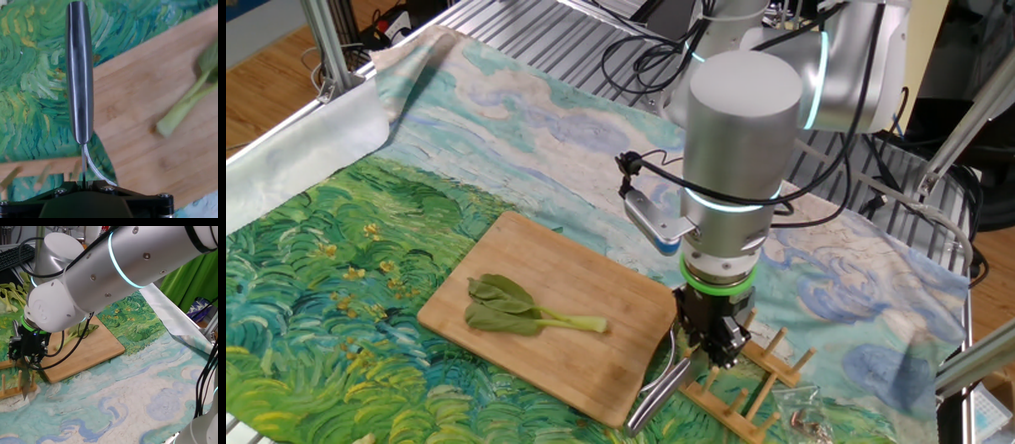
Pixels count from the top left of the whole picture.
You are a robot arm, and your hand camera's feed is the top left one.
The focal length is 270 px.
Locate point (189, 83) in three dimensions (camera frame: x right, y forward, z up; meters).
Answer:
(0.107, 0.378, 0.034)

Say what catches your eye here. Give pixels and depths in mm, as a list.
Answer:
- grey metal knife [79, 78]: 159 mm
- wooden peg rack [12, 172]: 345 mm
- wooden cutting board [145, 109]: 375 mm

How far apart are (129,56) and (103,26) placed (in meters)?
0.06

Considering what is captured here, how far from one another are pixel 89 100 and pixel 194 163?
266mm

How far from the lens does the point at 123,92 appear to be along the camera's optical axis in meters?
0.37

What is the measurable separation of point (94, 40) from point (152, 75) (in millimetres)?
95

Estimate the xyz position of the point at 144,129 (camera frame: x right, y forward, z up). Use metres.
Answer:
(0.048, 0.376, -0.028)

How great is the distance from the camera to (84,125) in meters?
0.17

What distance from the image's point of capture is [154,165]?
379 mm

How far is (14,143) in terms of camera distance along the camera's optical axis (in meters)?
0.38

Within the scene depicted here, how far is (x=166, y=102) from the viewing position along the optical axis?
37.7 centimetres

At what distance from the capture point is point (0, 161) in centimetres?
38.3

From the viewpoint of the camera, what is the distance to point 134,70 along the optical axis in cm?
37.3

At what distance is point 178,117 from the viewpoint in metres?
0.37

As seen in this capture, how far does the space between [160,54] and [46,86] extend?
0.16m
